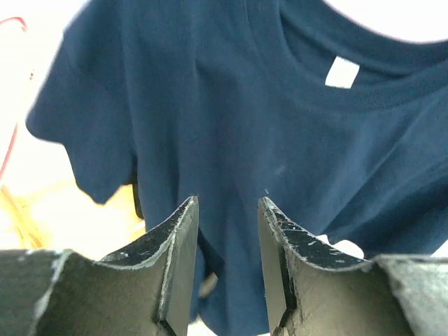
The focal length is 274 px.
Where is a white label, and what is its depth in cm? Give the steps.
Location: (342, 72)
Edges: (337, 87), (347, 60)
Span in the image = sqrt((347 - 337)**2 + (87 - 60)**2) = 29 px
True span ~ 2.3 cm
Distance from the camera = focal length * true span / span in the image = 274 * 2.3 / 29 = 21.7 cm
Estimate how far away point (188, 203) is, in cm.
13.0
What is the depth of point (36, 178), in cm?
74.2
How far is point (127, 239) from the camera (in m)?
0.631
